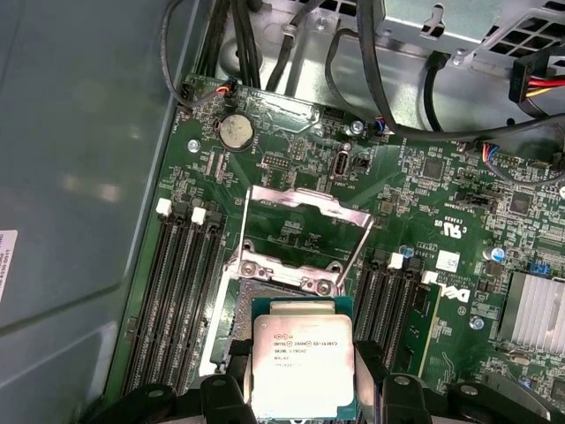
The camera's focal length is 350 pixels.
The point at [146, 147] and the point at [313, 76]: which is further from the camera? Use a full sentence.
Looking at the point at [146, 147] and the point at [313, 76], the one further back is the point at [313, 76].
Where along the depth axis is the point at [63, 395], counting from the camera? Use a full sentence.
Seen from the camera, the point at [63, 395] lies at a depth of 0.18m.
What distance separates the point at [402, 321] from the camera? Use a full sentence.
Seen from the camera, the point at [402, 321] lies at a depth of 0.21m.
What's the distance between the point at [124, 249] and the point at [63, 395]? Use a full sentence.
The point at [124, 249] and the point at [63, 395] sit about 0.08m from each other.
